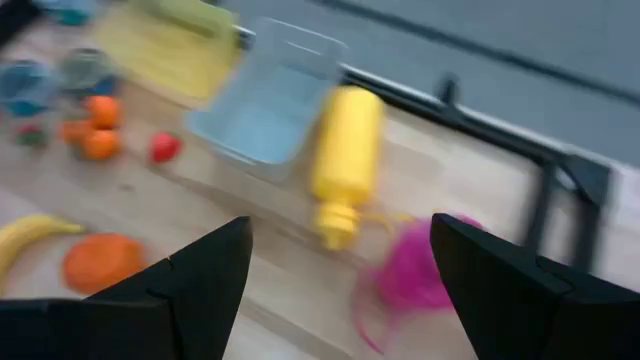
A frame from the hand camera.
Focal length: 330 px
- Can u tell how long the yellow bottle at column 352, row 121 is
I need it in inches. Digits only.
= 7.6
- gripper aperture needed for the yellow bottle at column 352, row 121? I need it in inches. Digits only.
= 2.6
